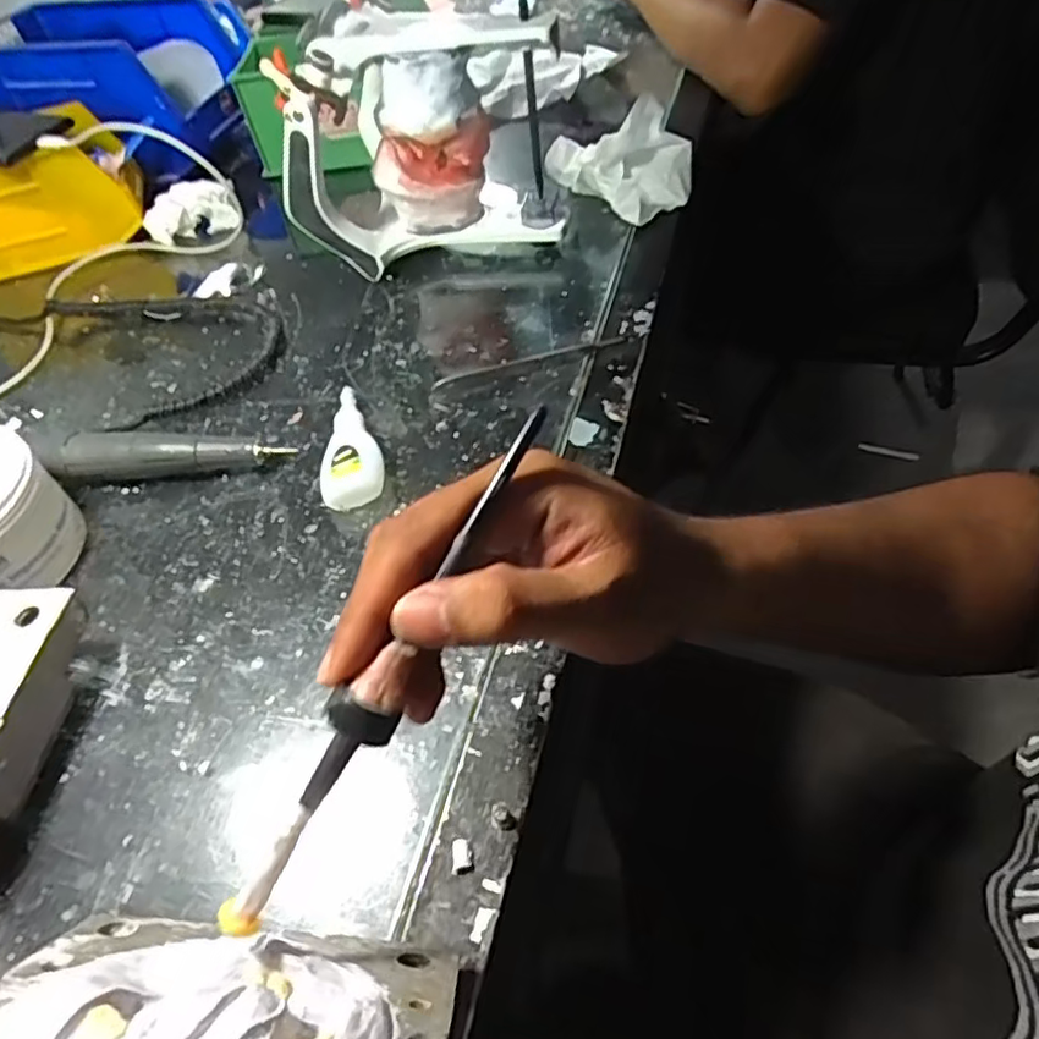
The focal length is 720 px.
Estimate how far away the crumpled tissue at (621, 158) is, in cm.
55.5
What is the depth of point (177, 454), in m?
0.408
